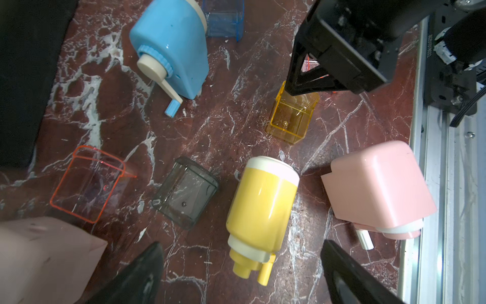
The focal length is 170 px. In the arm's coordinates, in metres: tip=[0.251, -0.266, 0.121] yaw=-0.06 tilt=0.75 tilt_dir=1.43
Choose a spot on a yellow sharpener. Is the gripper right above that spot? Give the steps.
Yellow sharpener: pixel (262, 207)
Spot straight below the gripper: (239, 237)
Offset right in the picture ≈ 0.017 m
Offset up in the picture ≈ 0.019 m
Picture right, in the arm's axes = (cos(yaw), sin(yaw)) = (cos(-0.06), sin(-0.06)) = (0.998, -0.060)
Picture up, in the arm's axes = (-sin(yaw), cos(yaw)) = (0.060, 0.998)
Move = offset right × picture right + offset up × picture up = 0.017 × (0.998, -0.060) + 0.019 × (0.060, 0.998) = (0.018, 0.018) m
New position = tip + move = (0.251, -0.266) + (0.018, 0.018) = (0.269, -0.248) m
Distance to move = √(0.018² + 0.018²) = 0.025 m
Lined up (within 0.02 m)? 0.025 ≥ 0.02, so no
